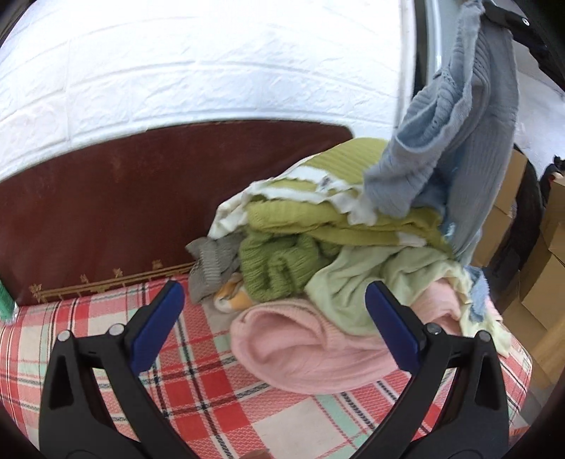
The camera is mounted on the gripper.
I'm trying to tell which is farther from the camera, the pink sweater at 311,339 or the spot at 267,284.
The spot at 267,284 is the more distant one.
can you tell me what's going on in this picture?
a gripper with dark fingers is over a bed with a heap of folded and crumpled knits in green, pink, grey and blue, with a bluish-grey garment hanging down from the upper right and cardboard boxes off to the side.
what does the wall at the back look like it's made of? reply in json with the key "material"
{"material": "painted brick or block"}
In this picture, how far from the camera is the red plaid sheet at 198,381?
I'd say 0.202 m.
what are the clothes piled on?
they're piled on a bed with a plaid sheet.
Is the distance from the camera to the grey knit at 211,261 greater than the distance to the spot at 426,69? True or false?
False
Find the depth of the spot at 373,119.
0.438 m from the camera.
